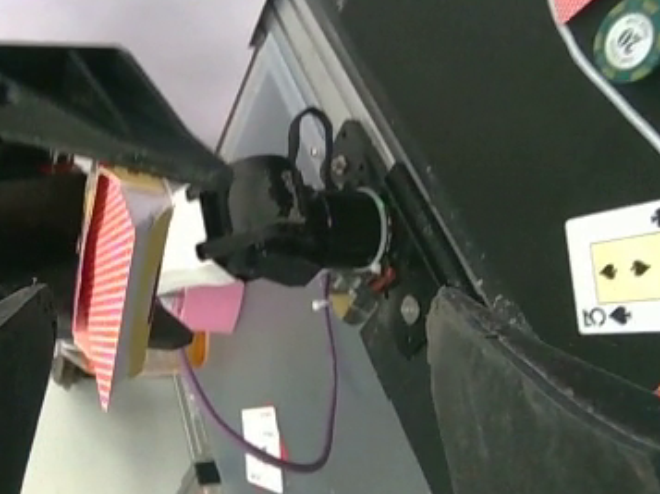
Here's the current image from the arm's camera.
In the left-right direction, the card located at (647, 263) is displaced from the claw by 20.3cm right.
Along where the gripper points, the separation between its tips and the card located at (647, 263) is 13.1cm.
